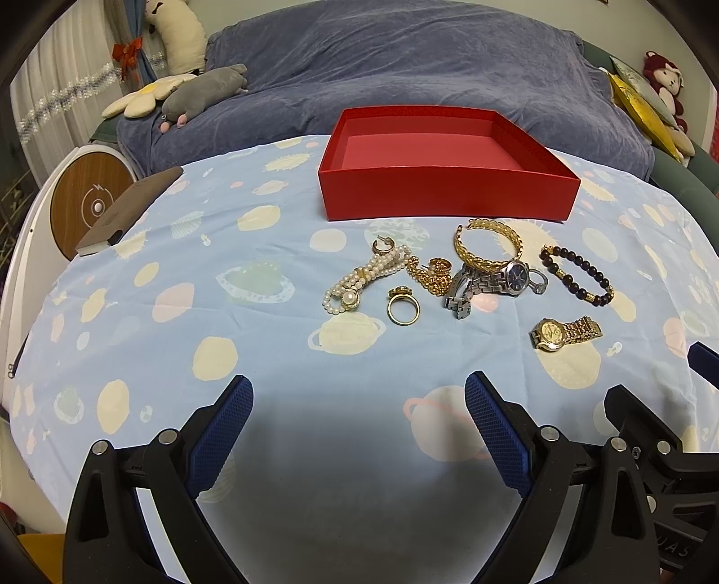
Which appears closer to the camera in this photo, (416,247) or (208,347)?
(208,347)

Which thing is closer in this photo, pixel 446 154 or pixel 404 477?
pixel 404 477

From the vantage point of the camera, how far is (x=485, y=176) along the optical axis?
194 millimetres

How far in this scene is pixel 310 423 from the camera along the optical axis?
0.436 ft

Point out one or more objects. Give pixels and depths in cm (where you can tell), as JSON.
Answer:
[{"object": "dark bead bracelet", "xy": [578, 274]}, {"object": "blue-covered sofa", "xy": [405, 68], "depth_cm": 81.3}, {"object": "pearl bracelet", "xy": [364, 281]}, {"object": "phone", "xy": [130, 209], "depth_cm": 31.2}, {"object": "empty red box", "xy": [445, 191], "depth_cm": 21.0}, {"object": "gold watch", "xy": [564, 333], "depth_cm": 14.4}]

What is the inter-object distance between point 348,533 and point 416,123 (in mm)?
471

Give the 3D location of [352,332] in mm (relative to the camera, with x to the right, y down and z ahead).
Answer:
(-5, 18, 167)

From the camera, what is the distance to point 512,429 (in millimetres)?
72

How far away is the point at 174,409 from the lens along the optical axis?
13.8cm

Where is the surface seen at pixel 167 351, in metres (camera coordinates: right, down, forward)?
(-0.142, 0.036, 0.166)

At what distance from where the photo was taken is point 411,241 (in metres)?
0.213

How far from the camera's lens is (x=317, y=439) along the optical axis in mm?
128

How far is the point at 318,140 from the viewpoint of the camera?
1.274ft

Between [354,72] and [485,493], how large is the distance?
1266mm

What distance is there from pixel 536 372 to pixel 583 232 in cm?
18.6

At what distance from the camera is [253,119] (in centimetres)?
72.0

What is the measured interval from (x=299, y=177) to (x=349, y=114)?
15.5cm

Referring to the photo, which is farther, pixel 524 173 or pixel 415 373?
pixel 524 173
